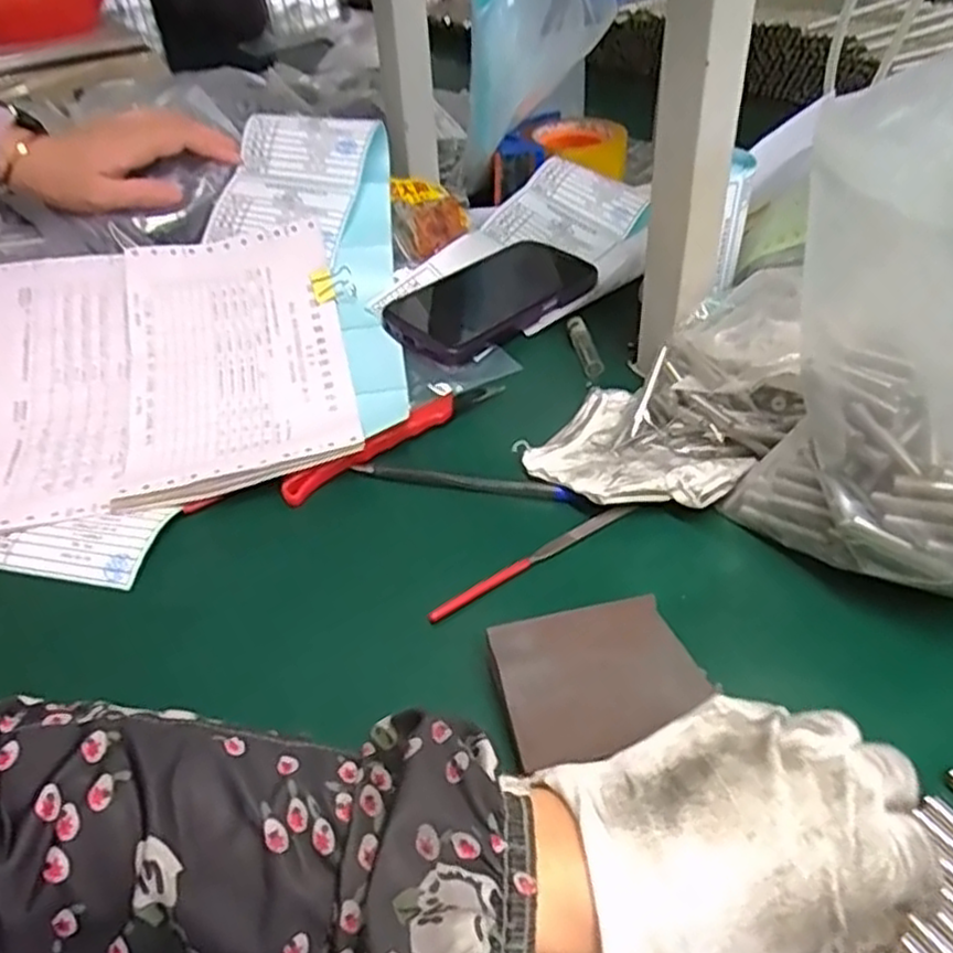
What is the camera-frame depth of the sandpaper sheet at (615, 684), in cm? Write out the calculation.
Opposite edges: (504, 712), (703, 670)
Real span parallel to the image plane ≈ 8.2 cm
Span in pixels = √((703 − 504)² + (712 − 670)²) = 203 px
Focal length ≈ 780 px
Depth = focal length × real span / span in pixels = 780 × 8.2 / 203 = 31.5 cm
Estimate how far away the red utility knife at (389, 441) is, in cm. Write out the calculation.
Opposite edges: (285, 502), (501, 385)
Real span parallel to the image plane ≈ 14.6 cm
Span in pixels = √((501 − 285)² + (502 − 385)²) = 246 px
Depth = focal length × real span / span in pixels = 780 × 14.6 / 246 = 46.3 cm
